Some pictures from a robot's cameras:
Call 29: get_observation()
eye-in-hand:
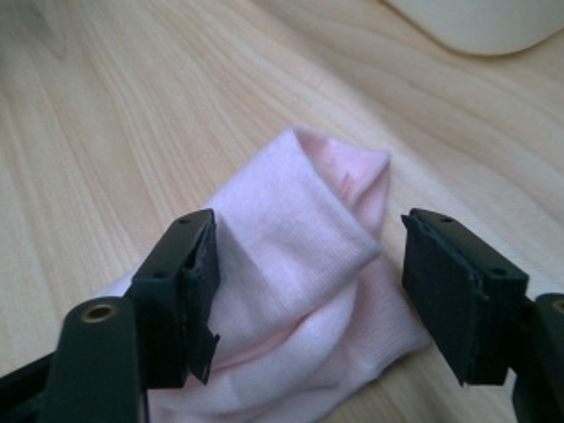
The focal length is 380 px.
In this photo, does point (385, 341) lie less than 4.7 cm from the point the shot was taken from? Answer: no
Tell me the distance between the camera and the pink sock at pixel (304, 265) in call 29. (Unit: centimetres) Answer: 9.4
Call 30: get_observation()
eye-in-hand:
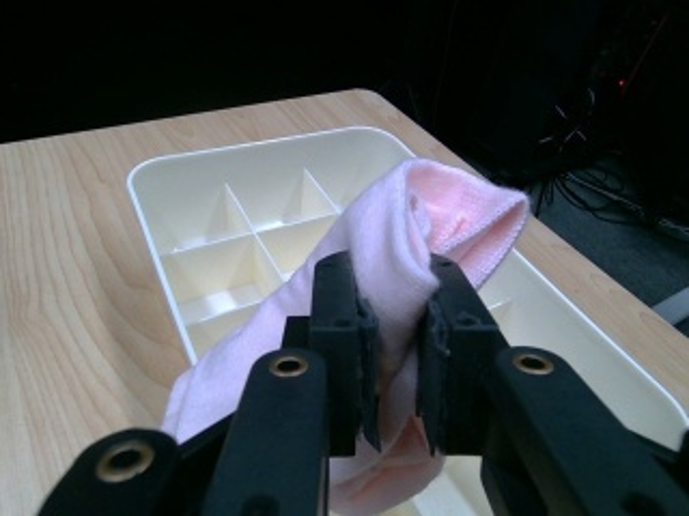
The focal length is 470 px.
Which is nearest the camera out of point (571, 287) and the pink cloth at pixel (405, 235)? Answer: pink cloth at pixel (405, 235)
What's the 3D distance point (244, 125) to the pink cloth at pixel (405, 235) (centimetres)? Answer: 43.9
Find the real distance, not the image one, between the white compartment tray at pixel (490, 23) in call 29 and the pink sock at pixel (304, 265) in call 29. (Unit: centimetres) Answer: 10.5
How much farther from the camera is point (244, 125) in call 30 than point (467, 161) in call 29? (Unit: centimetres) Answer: 36.7
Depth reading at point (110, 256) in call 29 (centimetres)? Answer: 13.5
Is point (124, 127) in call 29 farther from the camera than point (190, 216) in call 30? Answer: no
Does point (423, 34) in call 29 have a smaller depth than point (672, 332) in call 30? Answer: yes
